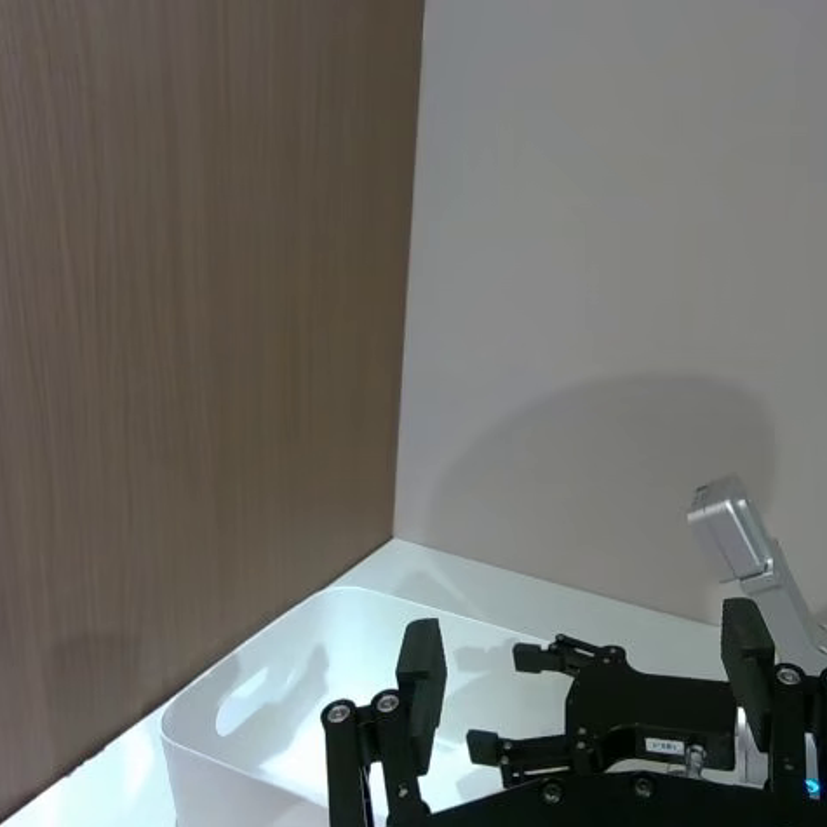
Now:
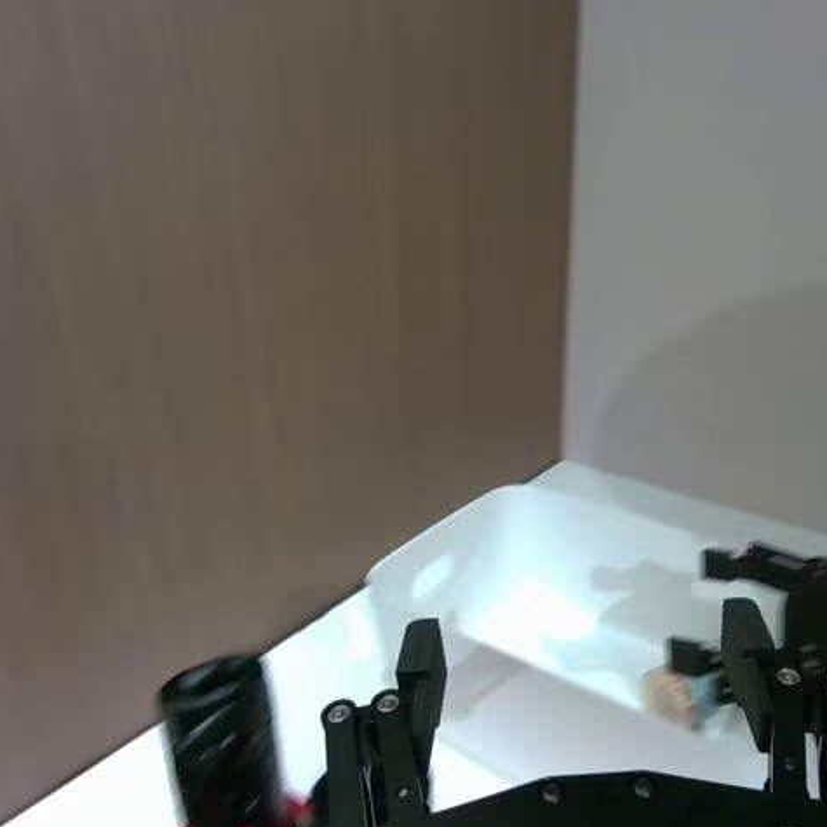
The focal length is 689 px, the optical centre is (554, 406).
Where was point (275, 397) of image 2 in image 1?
[49, 502]
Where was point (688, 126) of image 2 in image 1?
[526, 210]
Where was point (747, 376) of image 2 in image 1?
[582, 455]
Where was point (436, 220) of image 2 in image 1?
[257, 295]
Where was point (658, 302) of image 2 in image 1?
[495, 379]
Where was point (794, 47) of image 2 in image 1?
[626, 148]
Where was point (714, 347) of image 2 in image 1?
[550, 426]
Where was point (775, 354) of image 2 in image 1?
[608, 434]
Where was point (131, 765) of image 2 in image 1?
out of view
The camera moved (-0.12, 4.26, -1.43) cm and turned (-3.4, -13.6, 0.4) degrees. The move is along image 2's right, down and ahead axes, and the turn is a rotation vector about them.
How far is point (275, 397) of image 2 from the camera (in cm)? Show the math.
Match in image 1: (49, 502)
Lens distortion: small
Without the rotation = (49, 502) rotated by (3.4, 13.6, -0.4) degrees = (269, 454)
Disparity in y = 454 - 397 = 57 px
Pixels from centre = 454 - 406 = 48 px
Depth = (focal length * move down - pixels from centre * move ahead) / disparity = (689 * 4.26 - 48 * (-1.43)) / 57 = (2935.14 - (-68.64)) / 57 = 3003.78 / 57 = 52.7 cm
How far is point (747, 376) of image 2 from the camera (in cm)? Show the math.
Match in image 1: (582, 455)
Lens distortion: small
Without the rotation = (582, 455) rotated by (3.4, 13.6, -0.4) degrees = (751, 414)
Disparity in y = 414 - 376 = 38 px
Pixels from centre = 414 - 406 = 8 px
Depth = (focal length * move down - pixels from centre * move ahead) / disparity = (689 * 4.26 - 8 * (-1.43)) / 38 = (2935.14 - (-11.44)) / 38 = 2946.58 / 38 = 77.5 cm
